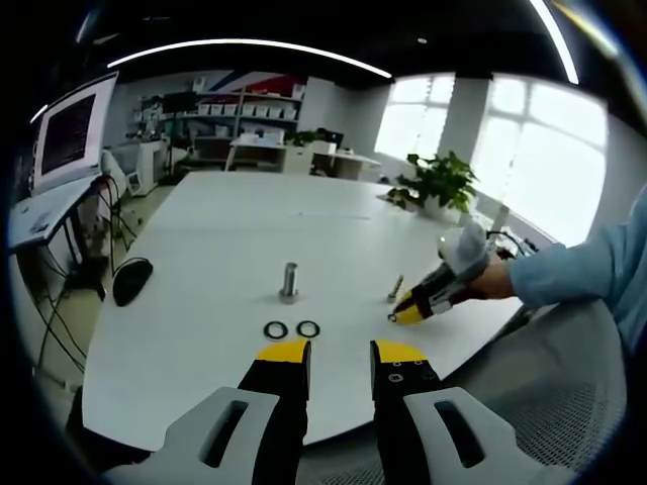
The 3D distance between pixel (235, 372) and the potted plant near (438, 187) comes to 3.3 ft.
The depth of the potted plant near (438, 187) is 2.9 ft.
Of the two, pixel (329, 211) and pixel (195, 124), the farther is pixel (195, 124).
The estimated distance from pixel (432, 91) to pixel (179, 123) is 14.4 ft.
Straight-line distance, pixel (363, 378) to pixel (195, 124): 19.7 ft.
